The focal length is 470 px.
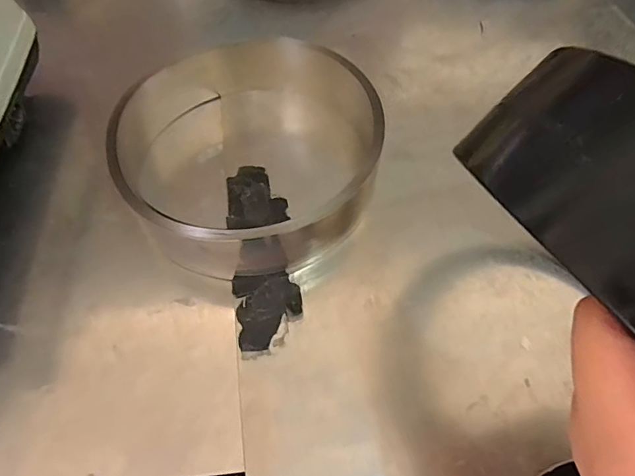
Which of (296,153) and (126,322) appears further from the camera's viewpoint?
(296,153)

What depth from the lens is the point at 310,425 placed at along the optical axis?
0.24 m

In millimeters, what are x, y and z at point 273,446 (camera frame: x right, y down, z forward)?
(-23, 106, 235)

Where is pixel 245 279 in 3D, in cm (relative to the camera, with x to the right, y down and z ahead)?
(-4.4, 2.6, 28.5)

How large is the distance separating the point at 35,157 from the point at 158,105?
103 millimetres

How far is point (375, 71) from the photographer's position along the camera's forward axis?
40.0 cm

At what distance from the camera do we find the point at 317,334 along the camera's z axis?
0.27 metres

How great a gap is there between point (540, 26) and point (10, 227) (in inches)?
18.51

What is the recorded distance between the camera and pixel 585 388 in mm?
134

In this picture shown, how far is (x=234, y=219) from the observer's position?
1.016 feet

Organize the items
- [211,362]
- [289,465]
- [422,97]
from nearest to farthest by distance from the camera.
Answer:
[289,465] → [211,362] → [422,97]

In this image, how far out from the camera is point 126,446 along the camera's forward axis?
0.24 m

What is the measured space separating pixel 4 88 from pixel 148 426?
25.2cm

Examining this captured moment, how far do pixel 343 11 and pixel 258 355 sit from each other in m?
0.34

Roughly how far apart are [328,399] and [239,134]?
0.669 feet

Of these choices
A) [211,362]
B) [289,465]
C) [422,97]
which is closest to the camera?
[289,465]

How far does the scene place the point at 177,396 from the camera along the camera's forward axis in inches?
9.98

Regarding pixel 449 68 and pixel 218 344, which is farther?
pixel 449 68

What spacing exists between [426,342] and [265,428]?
0.326 ft

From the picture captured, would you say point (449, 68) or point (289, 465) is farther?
point (449, 68)

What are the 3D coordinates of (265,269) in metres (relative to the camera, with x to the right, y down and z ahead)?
(-0.032, 0.020, 0.285)

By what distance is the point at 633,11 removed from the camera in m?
0.47

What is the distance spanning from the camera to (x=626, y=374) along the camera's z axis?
12.6 centimetres
